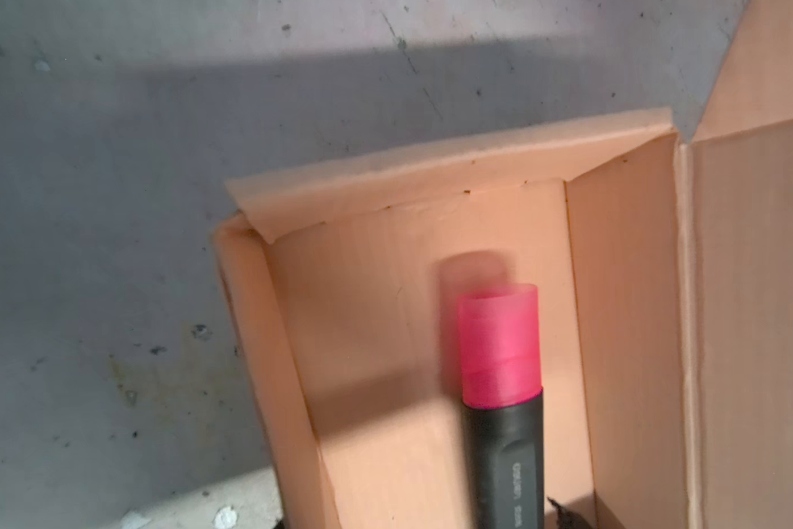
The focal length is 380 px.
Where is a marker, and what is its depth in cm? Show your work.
Location: (497, 315)
Endpoints: (469, 445), (542, 441)
Size in pixels = √((542 − 469)² + (445 − 441)²) = 73 px
Actual size ≈ 2.3 cm
Depth = focal length × actual size / size in pixels = 380 × 2.3 / 73 = 12.0 cm
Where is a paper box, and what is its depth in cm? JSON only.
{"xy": [758, 270], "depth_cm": 9.1}
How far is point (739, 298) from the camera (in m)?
0.095
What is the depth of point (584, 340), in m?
0.141
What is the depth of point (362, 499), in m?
0.123
